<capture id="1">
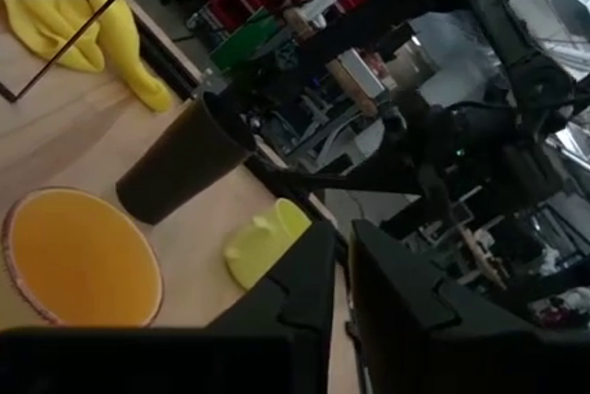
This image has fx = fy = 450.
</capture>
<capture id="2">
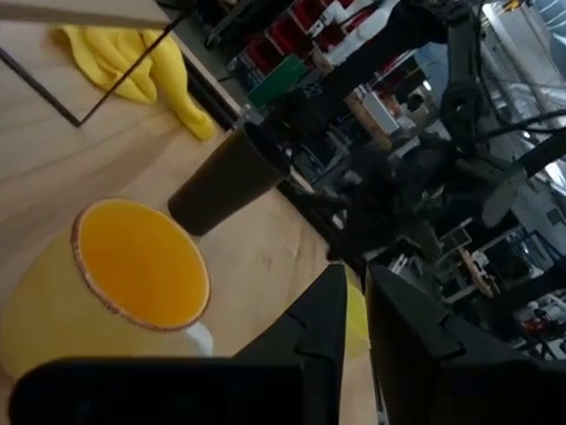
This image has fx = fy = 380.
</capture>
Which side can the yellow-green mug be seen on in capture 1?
Left
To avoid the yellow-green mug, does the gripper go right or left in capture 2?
Right
